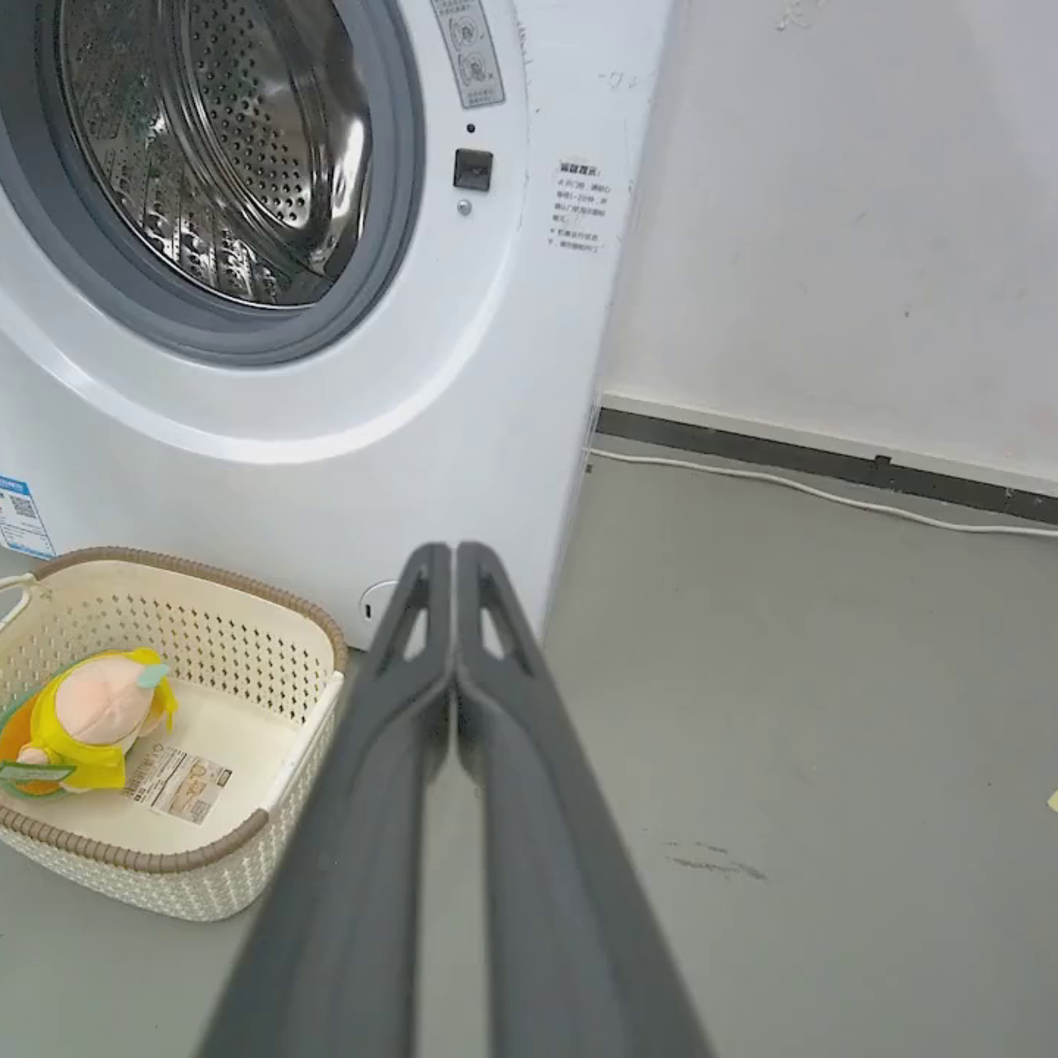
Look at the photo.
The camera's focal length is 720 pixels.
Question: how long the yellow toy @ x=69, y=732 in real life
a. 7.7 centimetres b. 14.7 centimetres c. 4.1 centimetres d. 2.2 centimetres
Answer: b. 14.7 centimetres

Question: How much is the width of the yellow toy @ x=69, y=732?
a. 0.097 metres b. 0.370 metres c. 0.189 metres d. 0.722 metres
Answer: a. 0.097 metres

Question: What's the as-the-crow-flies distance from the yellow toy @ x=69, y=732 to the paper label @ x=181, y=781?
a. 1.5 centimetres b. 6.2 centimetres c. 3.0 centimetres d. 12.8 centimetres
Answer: d. 12.8 centimetres

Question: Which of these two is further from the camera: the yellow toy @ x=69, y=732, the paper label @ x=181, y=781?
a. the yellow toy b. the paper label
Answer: b. the paper label

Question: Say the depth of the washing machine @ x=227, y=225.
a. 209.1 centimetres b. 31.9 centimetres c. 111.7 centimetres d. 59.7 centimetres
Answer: d. 59.7 centimetres

